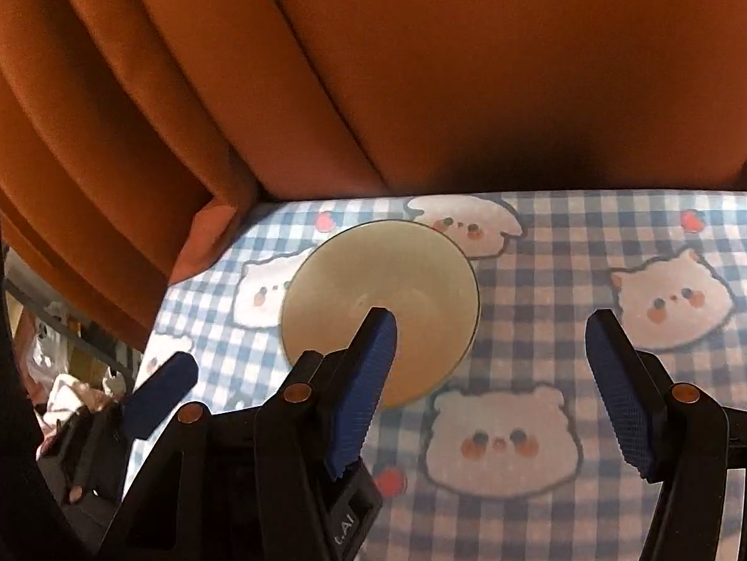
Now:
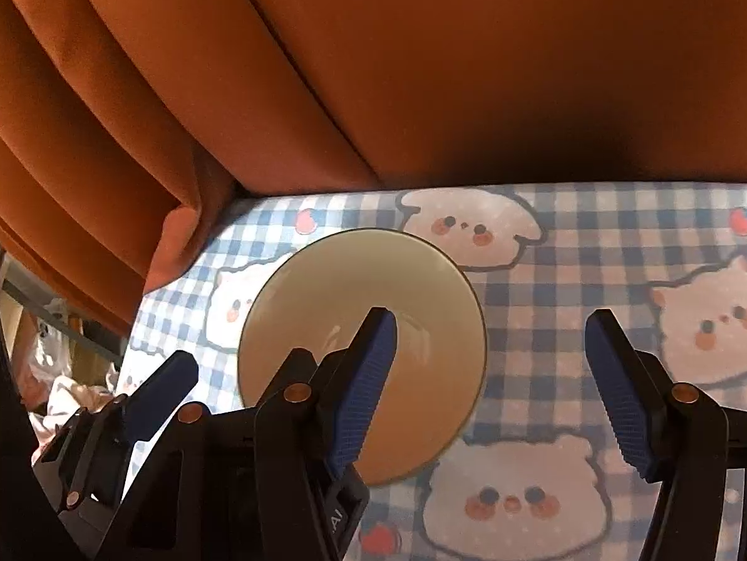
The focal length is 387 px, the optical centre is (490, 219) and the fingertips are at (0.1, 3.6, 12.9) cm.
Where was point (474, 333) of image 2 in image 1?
[470, 304]
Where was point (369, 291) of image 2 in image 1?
[388, 272]
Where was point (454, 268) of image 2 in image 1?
[458, 251]
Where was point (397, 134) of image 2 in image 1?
[406, 148]
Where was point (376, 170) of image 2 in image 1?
[386, 179]
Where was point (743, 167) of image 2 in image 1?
[695, 174]
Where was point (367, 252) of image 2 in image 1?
[386, 240]
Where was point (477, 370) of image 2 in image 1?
[470, 334]
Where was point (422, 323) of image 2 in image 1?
[431, 293]
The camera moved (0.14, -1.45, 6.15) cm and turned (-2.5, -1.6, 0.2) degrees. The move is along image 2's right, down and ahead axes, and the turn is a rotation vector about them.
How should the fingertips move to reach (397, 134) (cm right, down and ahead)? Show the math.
Match in image 1: (406, 148)
Lens distortion: too large to triangulate
Depth by eye ~ 24.7 cm
Right of the camera ~ -6.2 cm
Down from the camera ~ -5.6 cm
Offset = (right, down, depth) - fingertips = (-6.2, -5.6, 24.7) - (0.1, 3.6, 12.9) = (-6.3, -9.2, 11.8) cm
Between the fingers? no
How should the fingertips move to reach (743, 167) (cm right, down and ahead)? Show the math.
Match in image 1: (695, 174)
Lens distortion: too large to triangulate
Depth by eye ~ 25.2 cm
Right of the camera ~ 19.7 cm
Down from the camera ~ -4.1 cm
Offset = (right, down, depth) - fingertips = (19.7, -4.1, 25.2) - (0.1, 3.6, 12.9) = (19.6, -7.7, 12.3) cm
Between the fingers? no
